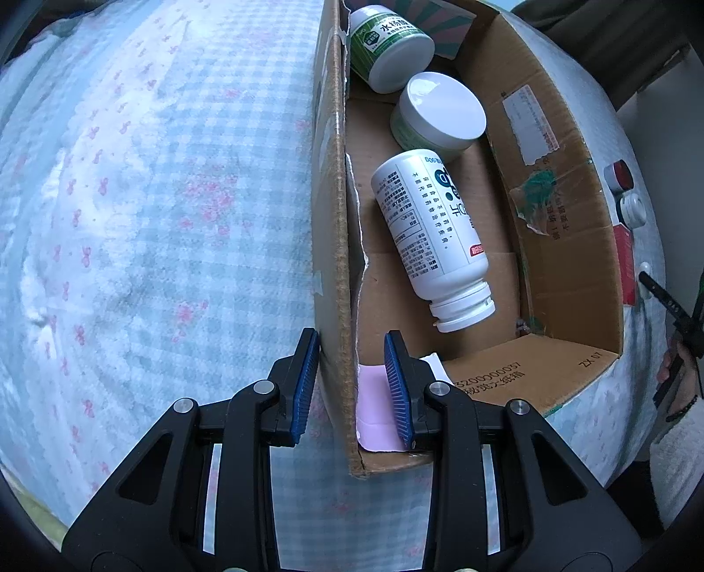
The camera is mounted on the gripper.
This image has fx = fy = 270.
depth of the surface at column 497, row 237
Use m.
Approx. 0.193 meters
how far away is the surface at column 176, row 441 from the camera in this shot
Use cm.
Approx. 5.2 centimeters
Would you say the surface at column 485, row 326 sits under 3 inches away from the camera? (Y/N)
N
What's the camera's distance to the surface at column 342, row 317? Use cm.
Approx. 8.3 centimeters
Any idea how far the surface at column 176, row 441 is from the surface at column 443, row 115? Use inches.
Approx. 8.4 inches
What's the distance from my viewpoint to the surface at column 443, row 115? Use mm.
Approx. 150 millimeters
